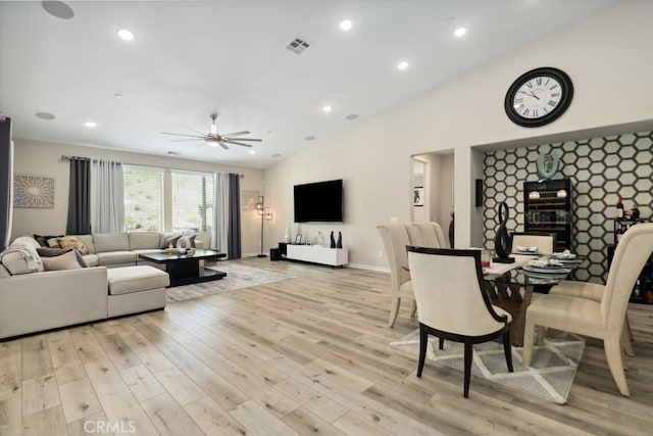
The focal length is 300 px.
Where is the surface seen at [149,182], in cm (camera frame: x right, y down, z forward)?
(-427, -86, 735)

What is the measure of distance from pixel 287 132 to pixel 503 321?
5.74 metres

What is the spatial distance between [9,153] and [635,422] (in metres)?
6.08

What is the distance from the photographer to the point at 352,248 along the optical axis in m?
6.92

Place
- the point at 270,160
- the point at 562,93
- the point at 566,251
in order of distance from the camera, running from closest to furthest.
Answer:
the point at 566,251, the point at 562,93, the point at 270,160

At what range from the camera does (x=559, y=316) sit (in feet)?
7.07

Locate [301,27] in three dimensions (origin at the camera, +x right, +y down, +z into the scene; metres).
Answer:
(-0.29, -2.23, 3.56)

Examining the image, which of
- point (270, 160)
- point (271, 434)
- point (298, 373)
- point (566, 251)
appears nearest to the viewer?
point (271, 434)

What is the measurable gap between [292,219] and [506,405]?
6994 millimetres

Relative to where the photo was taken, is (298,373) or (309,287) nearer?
(298,373)

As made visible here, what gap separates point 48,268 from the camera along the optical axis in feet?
10.6

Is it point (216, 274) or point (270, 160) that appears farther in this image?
point (270, 160)

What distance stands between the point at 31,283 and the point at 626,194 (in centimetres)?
741

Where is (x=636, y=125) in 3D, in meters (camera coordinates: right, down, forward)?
(3.97, -1.19, 3.91)

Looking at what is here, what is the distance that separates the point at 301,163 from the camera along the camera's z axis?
807cm

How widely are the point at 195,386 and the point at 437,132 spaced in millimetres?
5201

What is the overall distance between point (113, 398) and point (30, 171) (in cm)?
616

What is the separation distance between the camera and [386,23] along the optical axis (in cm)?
367

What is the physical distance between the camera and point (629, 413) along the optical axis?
1.79 m

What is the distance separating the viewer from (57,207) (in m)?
6.09

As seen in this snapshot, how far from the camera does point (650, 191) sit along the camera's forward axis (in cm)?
422

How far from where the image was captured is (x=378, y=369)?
232cm

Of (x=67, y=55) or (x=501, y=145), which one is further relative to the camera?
(x=501, y=145)
